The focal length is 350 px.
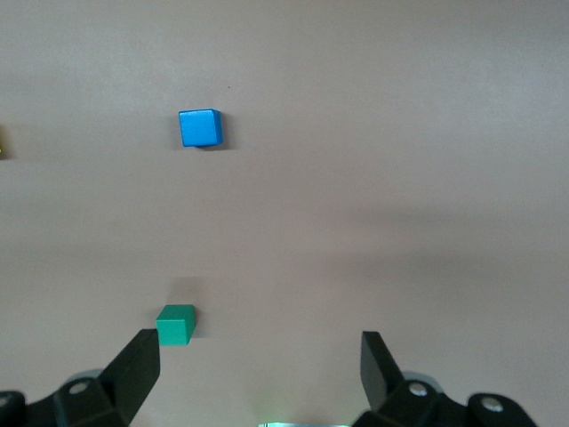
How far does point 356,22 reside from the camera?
49.7 cm

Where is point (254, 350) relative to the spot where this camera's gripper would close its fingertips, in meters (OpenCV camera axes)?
(-0.048, 0.191, 0.468)

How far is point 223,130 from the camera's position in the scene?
20.95 inches

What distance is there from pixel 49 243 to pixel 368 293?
0.551 metres

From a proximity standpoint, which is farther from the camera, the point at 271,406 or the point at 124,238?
the point at 271,406

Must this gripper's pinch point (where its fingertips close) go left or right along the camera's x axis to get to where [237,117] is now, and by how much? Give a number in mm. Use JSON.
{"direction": "left", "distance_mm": 64}

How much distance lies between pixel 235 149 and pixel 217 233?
0.464 feet

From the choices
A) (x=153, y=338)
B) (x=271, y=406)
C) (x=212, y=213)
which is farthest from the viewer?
(x=271, y=406)

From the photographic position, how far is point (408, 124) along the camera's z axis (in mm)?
534

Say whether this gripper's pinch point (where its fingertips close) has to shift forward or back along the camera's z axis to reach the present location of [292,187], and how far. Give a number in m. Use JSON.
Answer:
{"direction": "forward", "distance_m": 0.392}

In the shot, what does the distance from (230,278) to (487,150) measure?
0.472 m

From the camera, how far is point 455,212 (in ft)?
1.871

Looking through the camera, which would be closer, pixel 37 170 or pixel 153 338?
pixel 153 338

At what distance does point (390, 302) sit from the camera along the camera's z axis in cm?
60.9

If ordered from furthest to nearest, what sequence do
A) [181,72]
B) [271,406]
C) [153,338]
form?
[271,406]
[181,72]
[153,338]

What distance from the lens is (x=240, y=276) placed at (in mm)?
594

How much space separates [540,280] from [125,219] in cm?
72.5

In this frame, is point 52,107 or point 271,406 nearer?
point 52,107

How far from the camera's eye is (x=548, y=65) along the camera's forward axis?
1.690 feet

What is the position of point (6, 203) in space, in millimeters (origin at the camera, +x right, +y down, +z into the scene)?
(-456, -19, 555)

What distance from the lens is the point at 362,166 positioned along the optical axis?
1.803 ft

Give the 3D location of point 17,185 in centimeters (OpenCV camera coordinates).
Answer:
(-43.4, -4.7, 54.8)

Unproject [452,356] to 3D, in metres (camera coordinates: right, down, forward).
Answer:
(0.310, 0.265, 0.639)

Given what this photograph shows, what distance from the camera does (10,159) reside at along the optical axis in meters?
0.538

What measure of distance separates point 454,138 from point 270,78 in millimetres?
302

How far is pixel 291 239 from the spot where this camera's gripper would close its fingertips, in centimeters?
41.5

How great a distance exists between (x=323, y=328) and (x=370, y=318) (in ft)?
0.285
